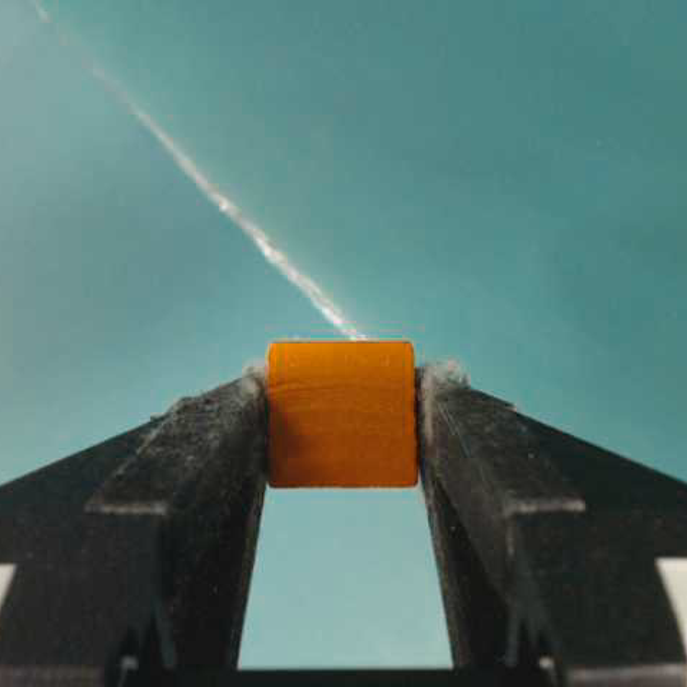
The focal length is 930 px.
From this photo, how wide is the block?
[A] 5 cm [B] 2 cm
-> B
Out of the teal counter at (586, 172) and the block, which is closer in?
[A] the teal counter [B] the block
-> B
